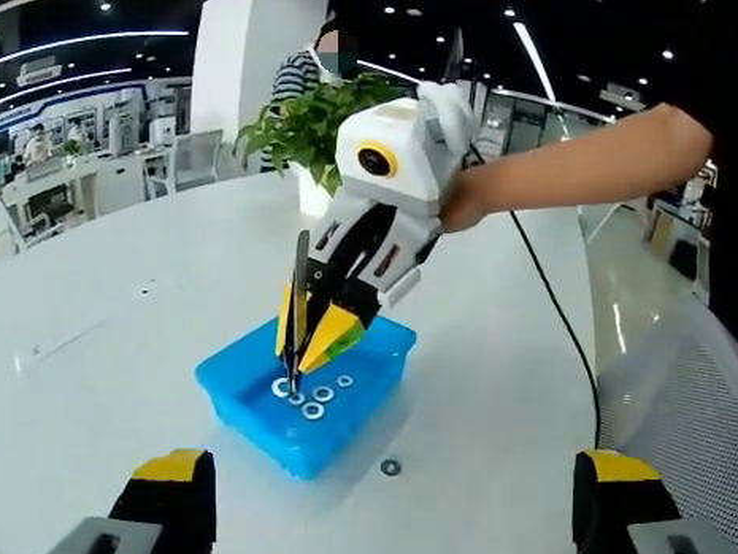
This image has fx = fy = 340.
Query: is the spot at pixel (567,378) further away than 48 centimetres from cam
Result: No.
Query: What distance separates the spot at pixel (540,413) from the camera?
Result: 28.5 centimetres.
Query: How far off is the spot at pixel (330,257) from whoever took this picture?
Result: 22.7 centimetres.
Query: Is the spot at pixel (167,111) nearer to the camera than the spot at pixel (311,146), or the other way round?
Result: The spot at pixel (311,146).
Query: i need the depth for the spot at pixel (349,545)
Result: 16.9 centimetres.
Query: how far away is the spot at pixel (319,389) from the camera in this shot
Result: 29.6 centimetres.
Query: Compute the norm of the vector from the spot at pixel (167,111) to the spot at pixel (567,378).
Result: 608.1 centimetres.
